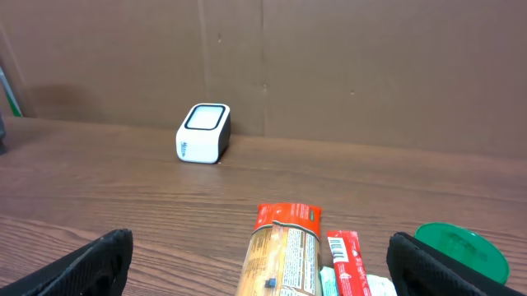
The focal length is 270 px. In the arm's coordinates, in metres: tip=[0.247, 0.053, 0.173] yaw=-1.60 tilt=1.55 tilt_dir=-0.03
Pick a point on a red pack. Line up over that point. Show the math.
Red pack: at (352, 280)
Going straight down, the gripper lands: below the image
Offset right in the image ≈ 0.079 m
Offset up in the image ≈ 0.095 m
Image right, in the arm's axes = (cos(yaw), sin(yaw)) = (cos(-1.60), sin(-1.60)) = (-0.029, -1.000)
Image up, in the arm's axes = (-sin(yaw), cos(yaw)) = (1.000, -0.029)
Move = offset right · image right + offset up · image up = 0.079 · (-0.029, -1.000) + 0.095 · (1.000, -0.029) = (0.093, -0.082) m
Goal = tip + move = (0.247, 0.053) + (0.093, -0.082) = (0.340, -0.029) m
Distance to move = √(0.093² + (-0.082)²) = 0.124 m
Lined up already (within 0.02 m)? 0.124 ≥ 0.02, so no
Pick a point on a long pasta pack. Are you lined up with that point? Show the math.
Long pasta pack: at (281, 270)
Going straight down, the gripper lands: below the image
Offset right in the image ≈ 0.016 m
Offset up in the image ≈ 0.110 m
Image right, in the arm's axes = (cos(yaw), sin(yaw)) = (cos(-1.60), sin(-1.60)) = (-0.029, -1.000)
Image up, in the arm's axes = (-sin(yaw), cos(yaw)) = (1.000, -0.029)
Move = offset right · image right + offset up · image up = 0.016 · (-0.029, -1.000) + 0.110 · (1.000, -0.029) = (0.110, -0.019) m
Goal = tip + move = (0.247, 0.053) + (0.110, -0.019) = (0.357, 0.034) m
Distance to move = √(0.110² + (-0.019)²) = 0.112 m
Lined up (within 0.02 m)? 0.112 ≥ 0.02, so no
